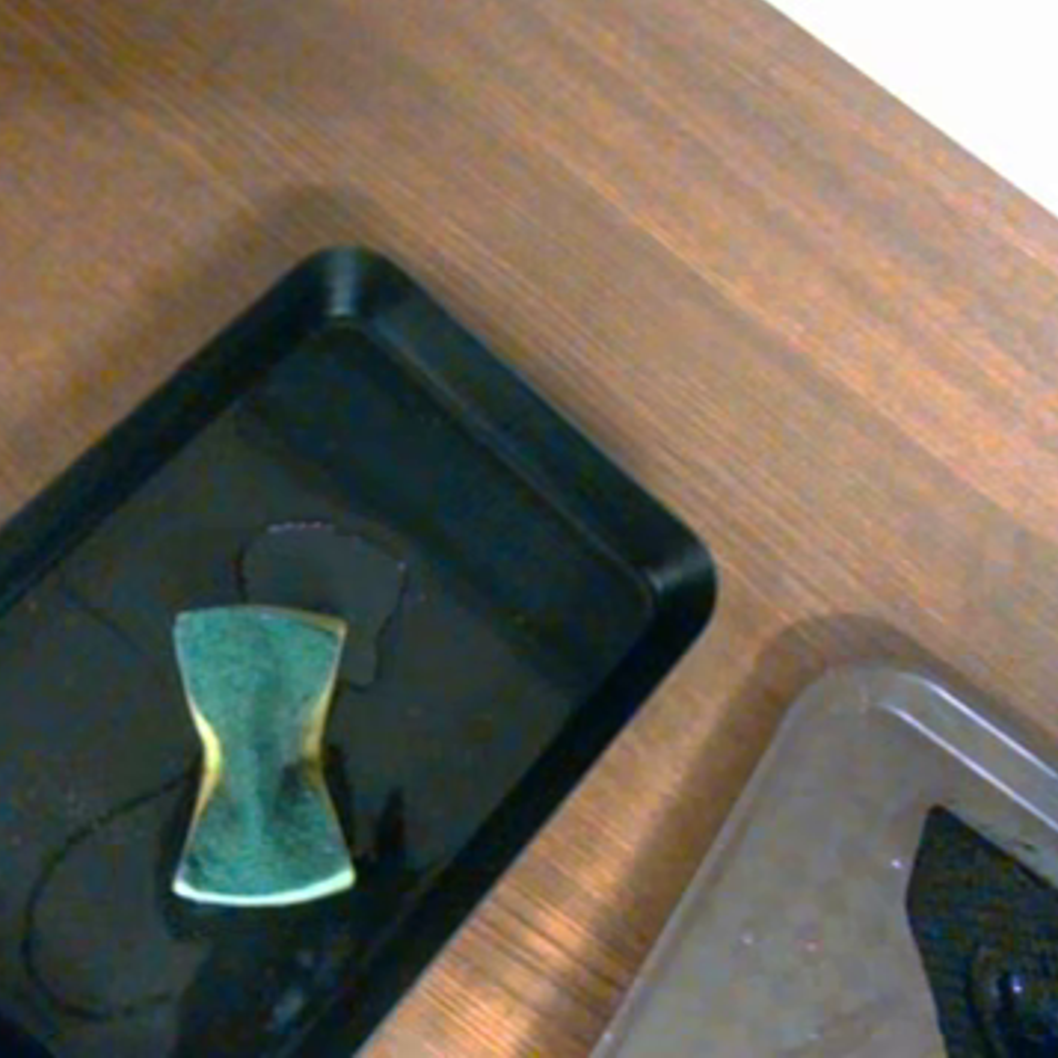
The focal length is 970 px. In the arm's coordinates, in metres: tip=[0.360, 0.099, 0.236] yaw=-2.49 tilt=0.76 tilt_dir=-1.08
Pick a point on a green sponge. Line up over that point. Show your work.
Green sponge: at (262, 854)
Where the gripper would land: (336, 828)
Gap right in the picture ≈ -0.022 m
Gap up in the picture ≈ -0.008 m
Picture right, in the arm's axes = (cos(yaw), sin(yaw)) = (cos(-2.49), sin(-2.49)) = (-0.795, -0.606)
Picture up, in the arm's axes = (-sin(yaw), cos(yaw)) = (0.606, -0.795)
Move = gap right × picture right + gap up × picture up = -0.022 × (-0.795, -0.606) + (-0.008) × (0.606, -0.795) = (0.013, 0.020) m
Target = tip + move = (0.360, 0.099) + (0.013, 0.020) = (0.373, 0.119) m
Length of the move = √(0.013² + 0.020²) = 0.024 m
Lined up to begin with (within 0.02 m)? 0.024 ≥ 0.02, so no
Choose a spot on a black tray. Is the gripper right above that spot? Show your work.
Black tray: at (342, 425)
Where the gripper would land: (336, 828)
Gap right in the picture ≈ -0.003 m
Gap up in the picture ≈ 0.144 m
Picture right, in the arm's axes = (cos(yaw), sin(yaw)) = (cos(-2.49), sin(-2.49)) = (-0.795, -0.606)
Picture up, in the arm's axes = (-sin(yaw), cos(yaw)) = (0.606, -0.795)
Move = gap right × picture right + gap up × picture up = -0.003 × (-0.795, -0.606) + 0.144 × (0.606, -0.795) = (0.090, -0.113) m
Target = tip + move = (0.360, 0.099) + (0.090, -0.113) = (0.450, -0.014) m
Length of the move = √(0.090² + (-0.113)²) = 0.144 m
Lined up (within 0.02 m)? 0.144 ≥ 0.02, so no
